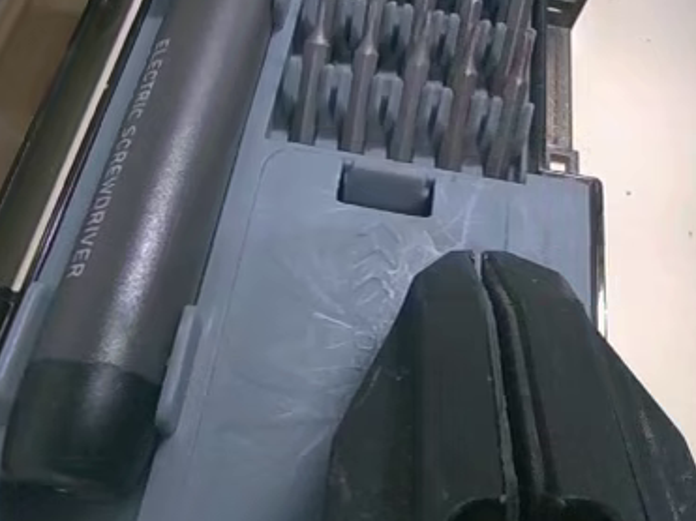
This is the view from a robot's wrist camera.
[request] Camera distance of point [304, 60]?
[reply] 12.2 centimetres
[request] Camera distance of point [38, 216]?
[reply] 12.0 centimetres
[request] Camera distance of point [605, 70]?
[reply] 15.7 centimetres
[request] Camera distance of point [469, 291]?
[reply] 8.3 centimetres
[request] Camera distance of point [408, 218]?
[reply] 11.0 centimetres
